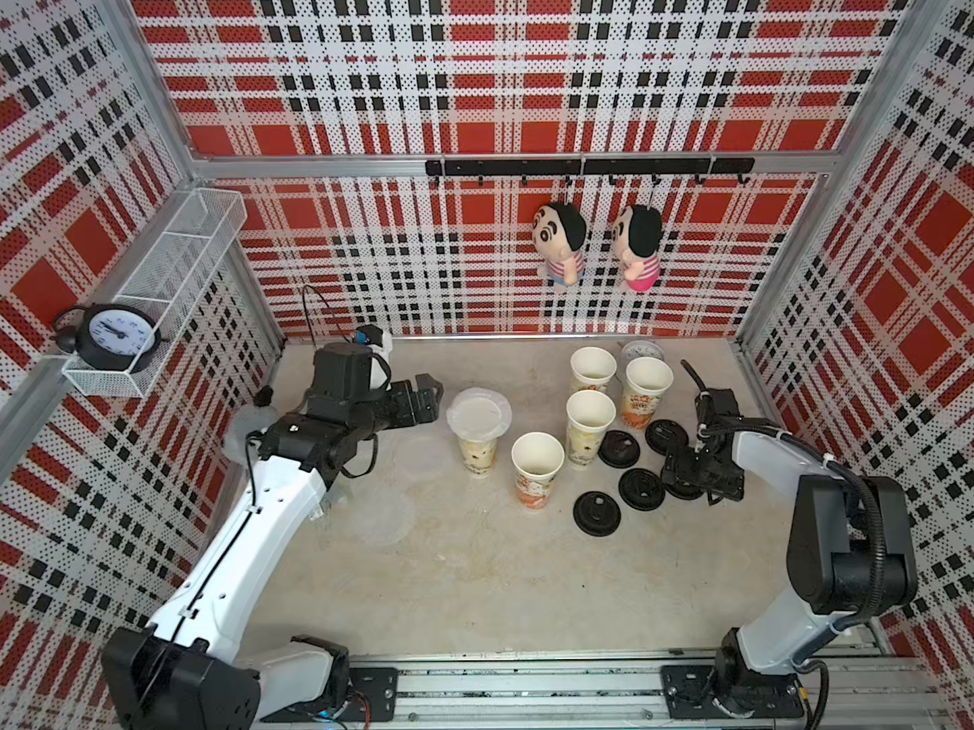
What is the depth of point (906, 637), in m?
0.801
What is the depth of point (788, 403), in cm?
111.3
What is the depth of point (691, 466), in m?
0.868
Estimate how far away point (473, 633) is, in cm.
81.4
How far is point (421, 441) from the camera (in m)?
1.045
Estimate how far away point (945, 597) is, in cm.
73.2
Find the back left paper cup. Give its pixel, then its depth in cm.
(593, 366), 99.4 cm
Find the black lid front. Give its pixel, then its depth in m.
(598, 514), 0.924 m
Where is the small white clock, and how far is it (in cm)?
(637, 348), 115.8 cm
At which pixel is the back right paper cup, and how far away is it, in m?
(648, 377), 0.978 m
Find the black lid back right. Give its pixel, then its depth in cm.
(663, 437), 102.9 cm
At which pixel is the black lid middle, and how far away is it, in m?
(641, 490), 0.949 m
